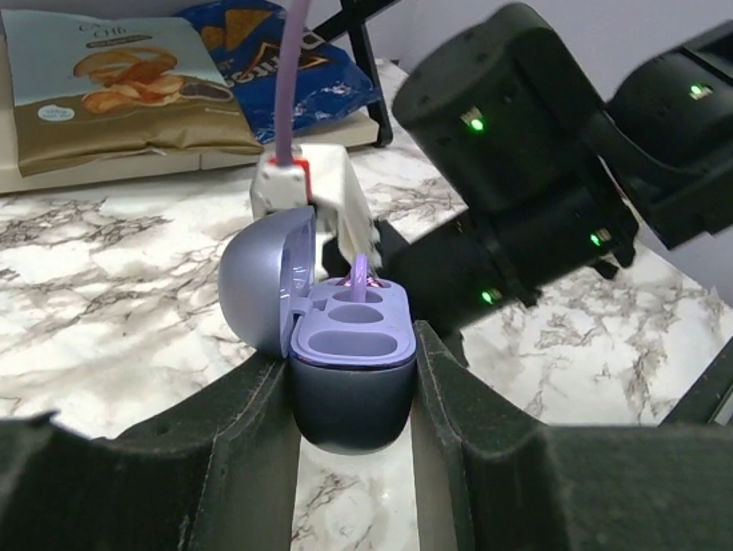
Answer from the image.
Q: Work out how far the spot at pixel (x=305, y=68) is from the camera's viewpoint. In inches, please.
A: It's roughly 22.3 in from the lens.
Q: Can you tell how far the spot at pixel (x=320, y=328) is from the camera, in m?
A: Roughly 0.110 m.
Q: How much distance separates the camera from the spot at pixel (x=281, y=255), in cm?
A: Roughly 10.4 cm.
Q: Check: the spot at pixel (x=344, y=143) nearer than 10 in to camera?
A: No.
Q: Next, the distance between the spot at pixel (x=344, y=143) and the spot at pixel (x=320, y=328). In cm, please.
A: About 52.6 cm, straight-line.
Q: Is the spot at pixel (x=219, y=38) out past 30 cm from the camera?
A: Yes.
